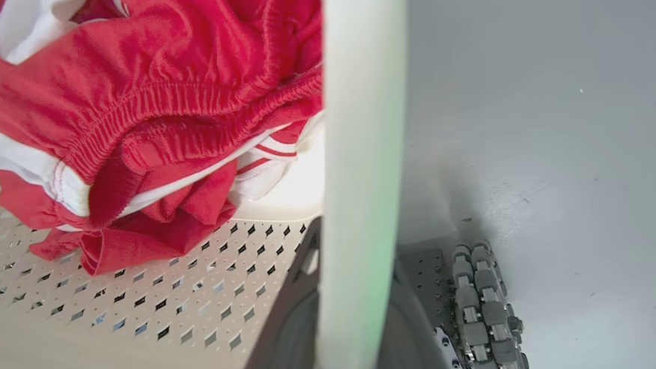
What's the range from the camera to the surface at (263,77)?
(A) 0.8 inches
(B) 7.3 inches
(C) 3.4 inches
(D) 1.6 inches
B

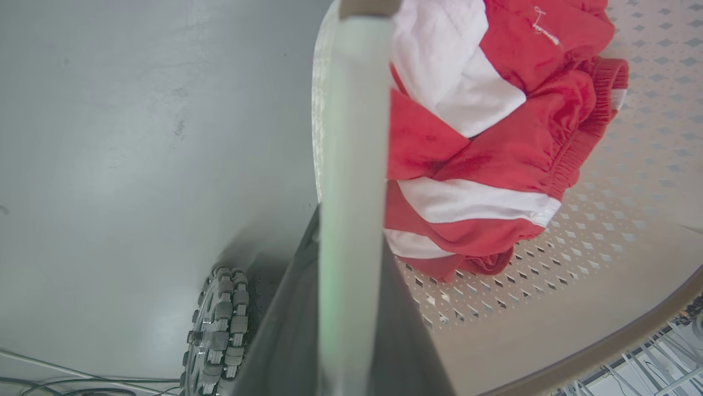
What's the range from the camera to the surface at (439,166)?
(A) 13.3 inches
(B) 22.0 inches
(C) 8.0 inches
C

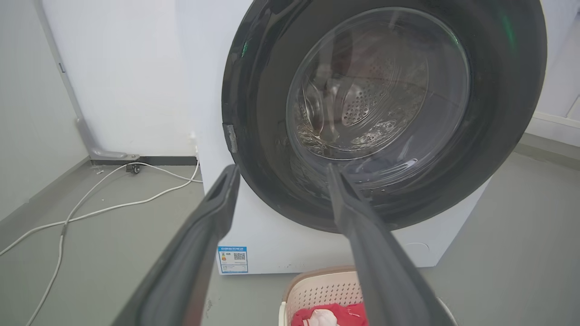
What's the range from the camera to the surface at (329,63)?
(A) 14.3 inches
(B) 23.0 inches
A

